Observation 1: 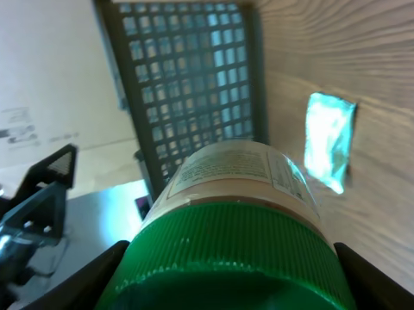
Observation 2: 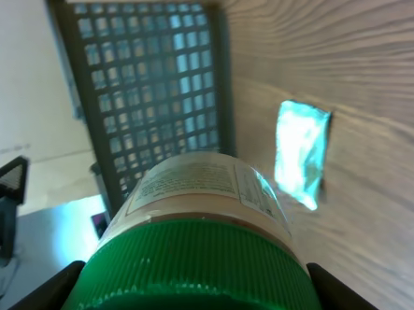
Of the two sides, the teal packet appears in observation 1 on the right.
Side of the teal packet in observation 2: right.
